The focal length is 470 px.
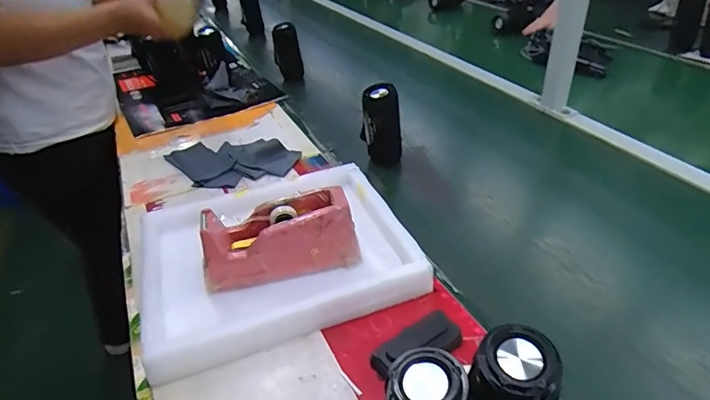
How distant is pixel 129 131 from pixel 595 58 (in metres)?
1.241

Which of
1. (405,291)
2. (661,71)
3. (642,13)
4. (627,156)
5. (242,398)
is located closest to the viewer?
(242,398)

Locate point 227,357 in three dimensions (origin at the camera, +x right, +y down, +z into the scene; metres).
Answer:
(-0.149, 0.183, 0.545)

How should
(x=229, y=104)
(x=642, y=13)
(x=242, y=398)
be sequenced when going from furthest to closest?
(x=642, y=13) > (x=229, y=104) > (x=242, y=398)

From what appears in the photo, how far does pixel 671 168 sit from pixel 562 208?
0.836ft

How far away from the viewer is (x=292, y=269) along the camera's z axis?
61.9cm

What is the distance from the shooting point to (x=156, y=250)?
0.686m

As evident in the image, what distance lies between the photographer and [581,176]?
1.071 meters

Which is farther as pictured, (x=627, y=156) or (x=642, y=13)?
(x=642, y=13)

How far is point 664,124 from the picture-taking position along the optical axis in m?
1.477

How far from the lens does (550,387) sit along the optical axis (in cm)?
34.6

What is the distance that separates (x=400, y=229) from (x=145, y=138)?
0.687 m

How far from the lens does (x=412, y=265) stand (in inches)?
23.84

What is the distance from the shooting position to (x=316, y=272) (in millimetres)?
633

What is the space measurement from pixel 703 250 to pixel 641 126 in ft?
2.646

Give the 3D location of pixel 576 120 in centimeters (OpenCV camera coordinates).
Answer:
(49.1, -17.5, 103.9)

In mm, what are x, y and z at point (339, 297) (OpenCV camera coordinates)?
(-19, 119, 572)

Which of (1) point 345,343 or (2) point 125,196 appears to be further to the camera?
(2) point 125,196

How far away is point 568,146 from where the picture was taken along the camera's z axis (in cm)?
109.2

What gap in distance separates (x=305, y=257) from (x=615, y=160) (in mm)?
753

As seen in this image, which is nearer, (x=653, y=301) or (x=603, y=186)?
(x=653, y=301)

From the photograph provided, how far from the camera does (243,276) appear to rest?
1.988 ft

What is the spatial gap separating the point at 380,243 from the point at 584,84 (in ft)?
4.077
